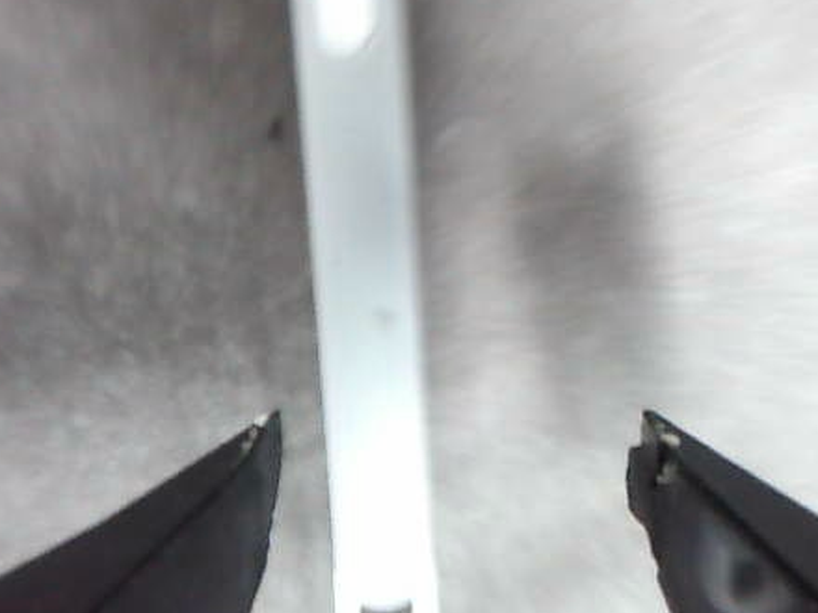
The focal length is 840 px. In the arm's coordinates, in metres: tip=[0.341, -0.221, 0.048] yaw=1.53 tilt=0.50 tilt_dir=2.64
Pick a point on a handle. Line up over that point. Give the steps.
Handle: pixel (363, 292)
Going straight down, the gripper lands at: (427, 427)
Offset right in the picture ≈ -0.012 m
Offset up in the picture ≈ 0.025 m
Picture right, in the arm's axes = (cos(yaw), sin(yaw)) = (cos(1.53), sin(1.53)) = (0.041, 0.999)
Picture up, in the arm's axes = (-sin(yaw), cos(yaw)) = (-0.999, 0.041)
Move = offset right × picture right + offset up × picture up = -0.012 × (0.041, 0.999) + 0.025 × (-0.999, 0.041) = (-0.025, -0.011) m
New position = tip + move = (0.341, -0.221) + (-0.025, -0.011) = (0.316, -0.232) m
Length of the move = √((-0.025)² + (-0.011)²) = 0.027 m
Lined up before moving (within 0.02 m)? 0.027 ≥ 0.02, so no
